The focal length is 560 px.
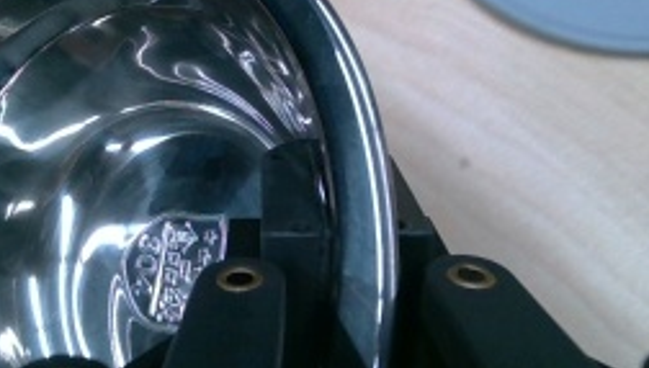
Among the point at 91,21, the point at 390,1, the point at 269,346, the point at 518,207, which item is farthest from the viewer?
the point at 390,1

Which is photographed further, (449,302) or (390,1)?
(390,1)

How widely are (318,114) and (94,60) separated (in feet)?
0.306

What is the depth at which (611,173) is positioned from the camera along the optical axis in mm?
202

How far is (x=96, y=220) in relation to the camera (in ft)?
0.508

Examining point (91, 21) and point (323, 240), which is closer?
point (323, 240)

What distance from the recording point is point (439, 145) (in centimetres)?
21.1

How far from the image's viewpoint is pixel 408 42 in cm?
22.5

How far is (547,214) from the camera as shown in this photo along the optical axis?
0.199 m

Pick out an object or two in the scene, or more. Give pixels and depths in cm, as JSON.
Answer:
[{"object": "steel bowl", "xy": [106, 209], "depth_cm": 15.4}]

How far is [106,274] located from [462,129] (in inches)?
5.28

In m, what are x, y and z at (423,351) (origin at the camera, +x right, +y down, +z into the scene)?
(0.013, 0.022, 0.075)

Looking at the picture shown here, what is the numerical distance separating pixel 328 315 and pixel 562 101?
0.169 meters

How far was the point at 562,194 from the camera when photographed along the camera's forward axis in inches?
7.92

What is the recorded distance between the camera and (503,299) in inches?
2.74

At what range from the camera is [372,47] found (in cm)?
22.6

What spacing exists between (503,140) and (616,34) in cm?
5.9

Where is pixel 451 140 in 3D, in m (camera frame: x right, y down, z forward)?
(0.046, -0.016, 0.211)
